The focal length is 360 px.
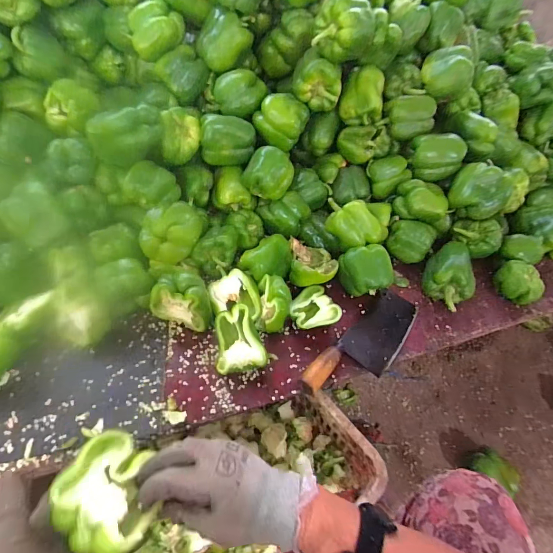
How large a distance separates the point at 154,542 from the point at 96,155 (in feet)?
1.959

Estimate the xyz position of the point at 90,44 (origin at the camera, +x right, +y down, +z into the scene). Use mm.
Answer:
(-367, -460, 714)

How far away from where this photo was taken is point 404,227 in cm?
72.7

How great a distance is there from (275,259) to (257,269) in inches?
1.44

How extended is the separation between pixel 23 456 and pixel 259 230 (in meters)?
0.522

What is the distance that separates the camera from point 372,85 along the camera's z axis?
711 millimetres

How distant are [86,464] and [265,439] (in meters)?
0.334

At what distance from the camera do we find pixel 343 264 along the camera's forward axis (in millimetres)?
668

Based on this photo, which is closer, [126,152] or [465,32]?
[126,152]

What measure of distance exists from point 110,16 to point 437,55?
2.127 ft

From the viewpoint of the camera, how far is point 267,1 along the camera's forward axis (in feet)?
2.405

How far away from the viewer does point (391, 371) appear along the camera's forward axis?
0.951m

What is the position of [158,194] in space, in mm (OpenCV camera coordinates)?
(-215, -151, 659)

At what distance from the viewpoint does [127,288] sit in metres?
0.579

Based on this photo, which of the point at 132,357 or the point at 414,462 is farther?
the point at 414,462

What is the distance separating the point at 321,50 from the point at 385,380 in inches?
30.01

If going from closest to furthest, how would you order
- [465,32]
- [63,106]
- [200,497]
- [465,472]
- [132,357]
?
[200,497] < [465,472] < [132,357] < [63,106] < [465,32]

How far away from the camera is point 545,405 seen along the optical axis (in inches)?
35.66

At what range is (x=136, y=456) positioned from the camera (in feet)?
1.139

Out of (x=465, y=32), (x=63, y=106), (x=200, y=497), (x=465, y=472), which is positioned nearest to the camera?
(x=200, y=497)

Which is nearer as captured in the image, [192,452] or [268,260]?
[192,452]

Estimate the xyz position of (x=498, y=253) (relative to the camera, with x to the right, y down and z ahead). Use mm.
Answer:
(463, -47, 752)

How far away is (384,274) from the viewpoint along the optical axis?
0.642m
